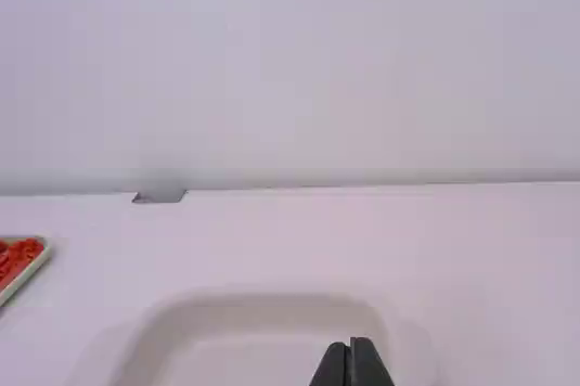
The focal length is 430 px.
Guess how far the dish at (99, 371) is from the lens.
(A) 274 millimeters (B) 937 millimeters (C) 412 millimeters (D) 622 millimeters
A

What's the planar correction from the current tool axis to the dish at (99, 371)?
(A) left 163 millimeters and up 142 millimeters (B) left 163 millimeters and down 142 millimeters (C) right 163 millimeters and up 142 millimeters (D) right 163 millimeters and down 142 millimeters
B

